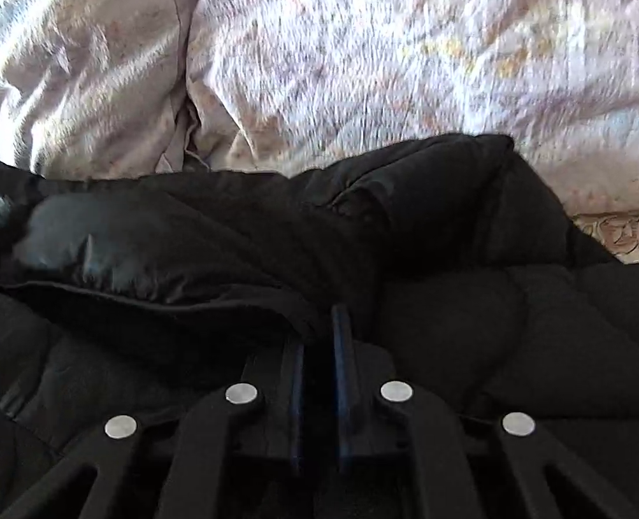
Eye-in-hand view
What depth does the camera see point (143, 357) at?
About 4.9 in.

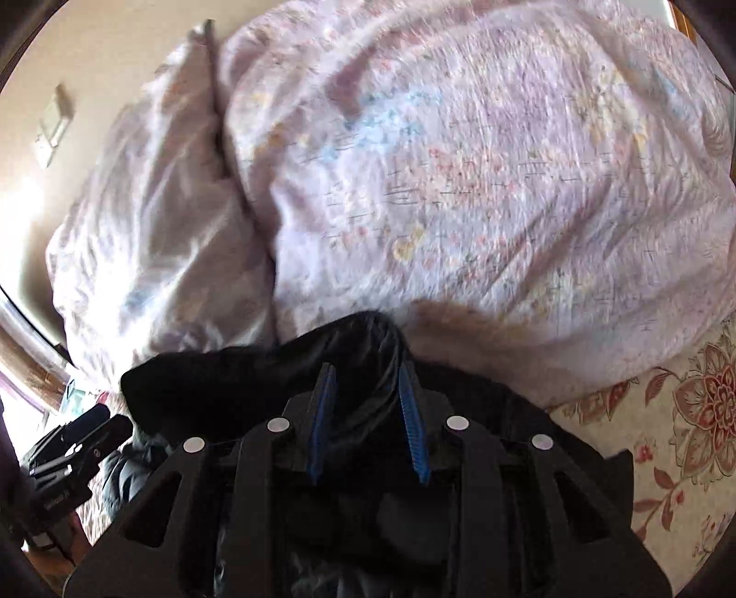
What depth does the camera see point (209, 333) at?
About 8.3 in.

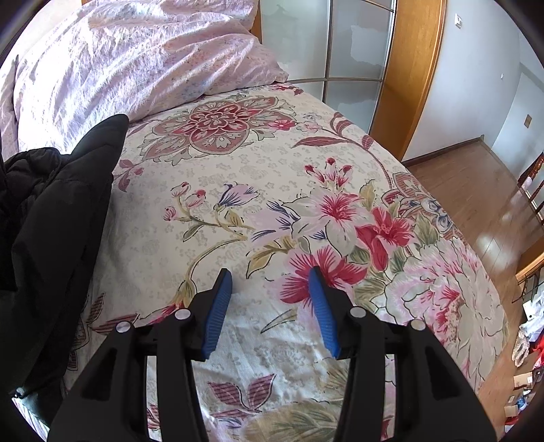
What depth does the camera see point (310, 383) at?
About 3.5 in.

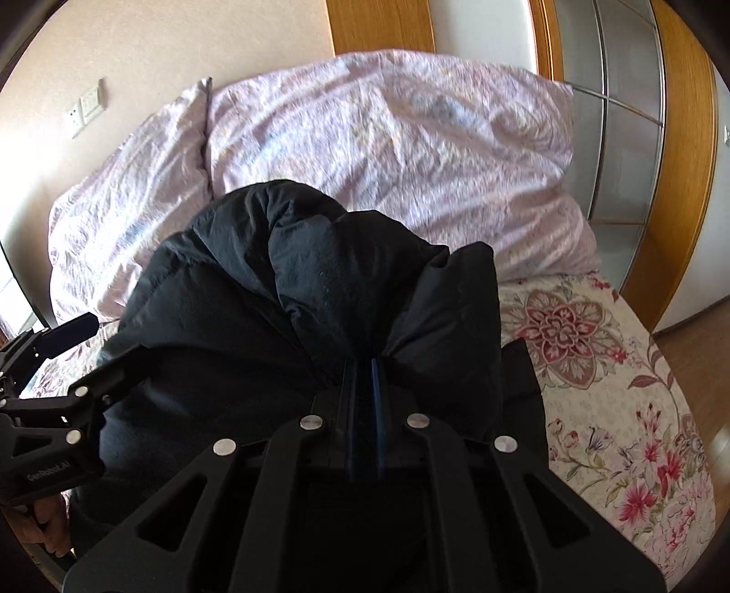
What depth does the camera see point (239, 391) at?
About 4.1 in.

